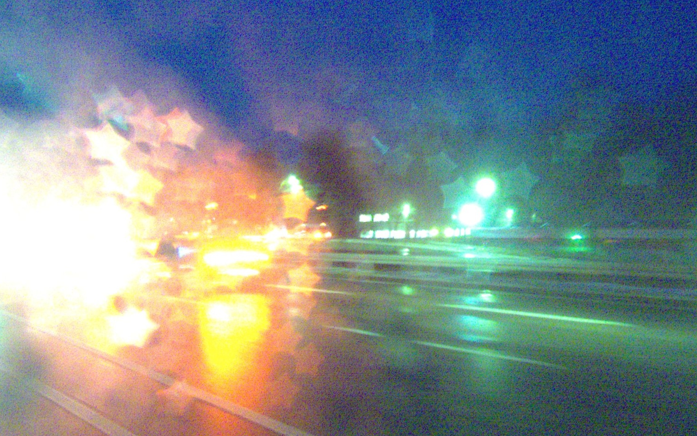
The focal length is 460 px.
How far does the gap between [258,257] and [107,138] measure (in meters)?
28.5

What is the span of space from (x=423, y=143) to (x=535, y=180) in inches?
1099

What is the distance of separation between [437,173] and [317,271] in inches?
1635

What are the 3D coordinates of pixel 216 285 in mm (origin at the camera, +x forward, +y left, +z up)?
(11674, 3431, -1685)

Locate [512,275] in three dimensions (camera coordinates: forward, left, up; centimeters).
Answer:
(1405, -489, -169)

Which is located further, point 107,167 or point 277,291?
point 107,167

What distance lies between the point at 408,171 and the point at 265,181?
73.5 feet

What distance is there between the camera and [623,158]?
117 ft

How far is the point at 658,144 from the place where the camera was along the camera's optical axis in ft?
121

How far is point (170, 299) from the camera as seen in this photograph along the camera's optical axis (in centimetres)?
1080

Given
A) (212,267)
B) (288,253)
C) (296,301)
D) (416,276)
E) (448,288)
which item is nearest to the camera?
(296,301)

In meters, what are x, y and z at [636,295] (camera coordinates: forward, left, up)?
(10.88, -6.60, -1.72)

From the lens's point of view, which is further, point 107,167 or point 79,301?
point 107,167

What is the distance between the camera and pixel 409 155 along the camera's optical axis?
54.5 meters

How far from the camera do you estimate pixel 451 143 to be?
54613 mm

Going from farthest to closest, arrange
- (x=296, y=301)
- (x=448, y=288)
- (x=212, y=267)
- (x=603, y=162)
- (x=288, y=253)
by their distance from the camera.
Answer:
(x=603, y=162) → (x=288, y=253) → (x=448, y=288) → (x=212, y=267) → (x=296, y=301)

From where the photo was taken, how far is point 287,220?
4072 centimetres

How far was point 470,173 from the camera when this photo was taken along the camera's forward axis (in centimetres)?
5602

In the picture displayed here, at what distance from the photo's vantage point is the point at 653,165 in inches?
1469

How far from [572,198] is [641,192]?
14.2 meters

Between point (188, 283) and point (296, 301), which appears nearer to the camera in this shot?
point (296, 301)

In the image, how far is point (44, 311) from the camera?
29.6 feet

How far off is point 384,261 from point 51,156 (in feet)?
136
